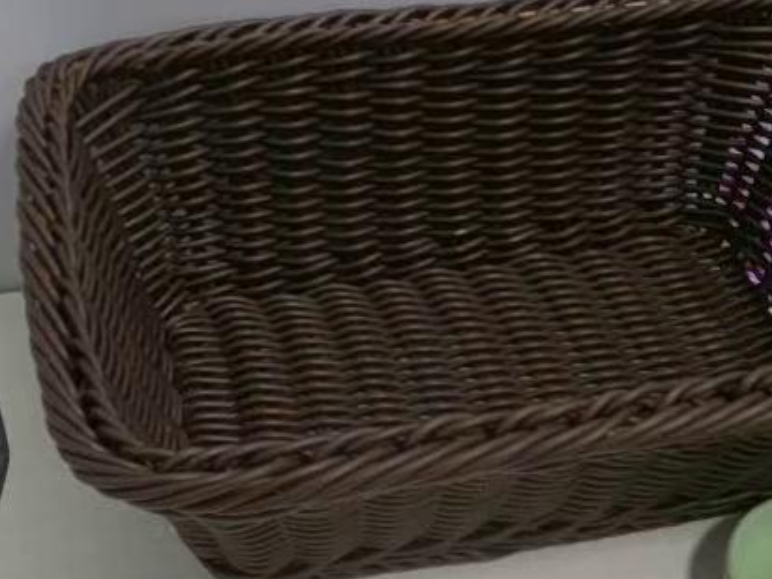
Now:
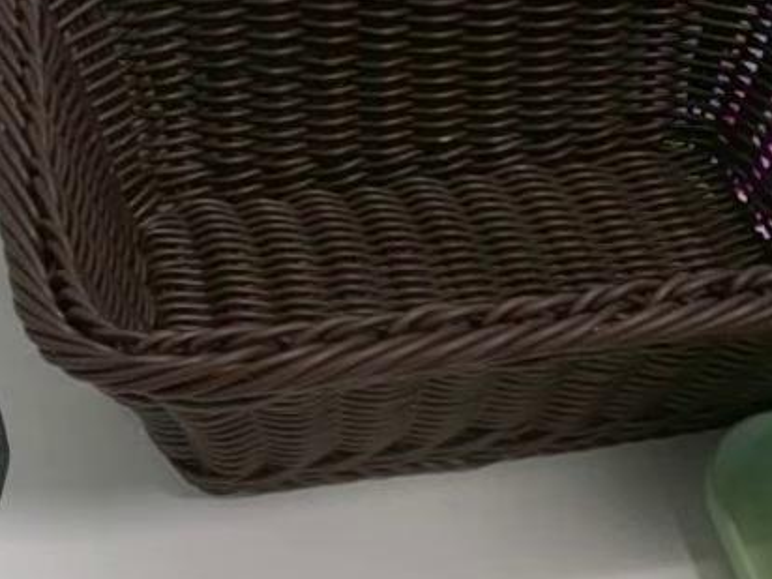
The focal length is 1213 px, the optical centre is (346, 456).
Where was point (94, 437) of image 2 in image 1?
[123, 539]
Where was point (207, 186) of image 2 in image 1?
[231, 284]
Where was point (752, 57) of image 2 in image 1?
[759, 144]
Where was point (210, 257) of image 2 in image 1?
[235, 355]
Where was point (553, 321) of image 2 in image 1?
[567, 427]
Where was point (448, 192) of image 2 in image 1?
[466, 282]
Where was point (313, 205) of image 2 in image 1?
[334, 299]
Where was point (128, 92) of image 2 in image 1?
[152, 198]
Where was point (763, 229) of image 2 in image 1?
out of view
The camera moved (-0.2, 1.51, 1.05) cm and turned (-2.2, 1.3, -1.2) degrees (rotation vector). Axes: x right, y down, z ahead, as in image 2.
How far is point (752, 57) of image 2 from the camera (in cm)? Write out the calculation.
Match in image 1: (759, 144)
Lens distortion: small
With the camera's turn undone = (759, 144) rotated by (2.2, -1.3, 1.2) degrees = (740, 105)
Parallax in y = 105 - 57 = 48 px
Pixels from centre = 105 - 456 = -351 px
Depth = (focal length * move down - pixels from centre * move ahead) / parallax = (1213 * 1.51 - (-351) * 1.05) / 48 = (1831.63 - (-368.55)) / 48 = 2200.18 / 48 = 45.8 cm
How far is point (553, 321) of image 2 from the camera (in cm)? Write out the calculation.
Match in image 1: (567, 427)
Lens distortion: small
With the camera's turn undone = (567, 427) rotated by (2.2, -1.3, 1.2) degrees = (540, 385)
Parallax in y = 385 - 321 = 64 px
Pixels from centre = 385 - 456 = -71 px
Depth = (focal length * move down - pixels from centre * move ahead) / parallax = (1213 * 1.51 - (-71) * 1.05) / 64 = (1831.63 - (-74.55)) / 64 = 1906.18 / 64 = 29.8 cm
